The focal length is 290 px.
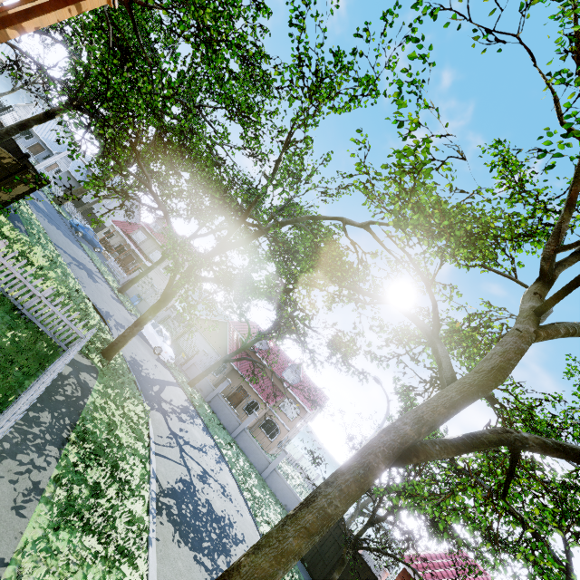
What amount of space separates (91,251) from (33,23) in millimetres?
34198

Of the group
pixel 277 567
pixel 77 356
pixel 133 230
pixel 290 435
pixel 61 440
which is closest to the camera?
pixel 277 567

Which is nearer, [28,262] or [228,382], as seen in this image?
[28,262]

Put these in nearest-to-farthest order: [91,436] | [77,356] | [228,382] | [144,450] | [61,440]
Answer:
[61,440] < [91,436] < [144,450] < [77,356] < [228,382]

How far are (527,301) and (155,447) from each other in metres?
12.1

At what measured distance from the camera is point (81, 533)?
5133 millimetres

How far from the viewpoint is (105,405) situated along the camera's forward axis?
9203mm

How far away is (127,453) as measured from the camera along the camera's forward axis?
848cm

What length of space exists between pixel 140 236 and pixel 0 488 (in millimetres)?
40995

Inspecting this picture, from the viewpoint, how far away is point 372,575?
42.6 ft

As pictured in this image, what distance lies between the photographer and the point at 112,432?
8.43 metres

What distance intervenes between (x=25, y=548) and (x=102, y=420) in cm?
461

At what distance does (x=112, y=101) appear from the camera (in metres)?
9.88

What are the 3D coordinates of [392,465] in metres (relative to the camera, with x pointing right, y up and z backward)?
(1.51, -2.57, -4.25)

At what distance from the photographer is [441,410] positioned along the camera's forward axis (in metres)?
4.38

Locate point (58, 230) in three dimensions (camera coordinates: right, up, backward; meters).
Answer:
(-19.40, 4.97, -24.30)

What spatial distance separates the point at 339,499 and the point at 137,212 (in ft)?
202

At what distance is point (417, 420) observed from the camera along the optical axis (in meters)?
4.37

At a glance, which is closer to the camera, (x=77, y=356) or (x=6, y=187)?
(x=77, y=356)

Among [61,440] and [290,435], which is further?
[290,435]

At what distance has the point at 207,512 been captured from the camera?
10195mm

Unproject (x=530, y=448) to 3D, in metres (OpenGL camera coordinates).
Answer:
(3.43, -2.25, -4.13)

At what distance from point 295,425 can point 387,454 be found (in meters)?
31.6
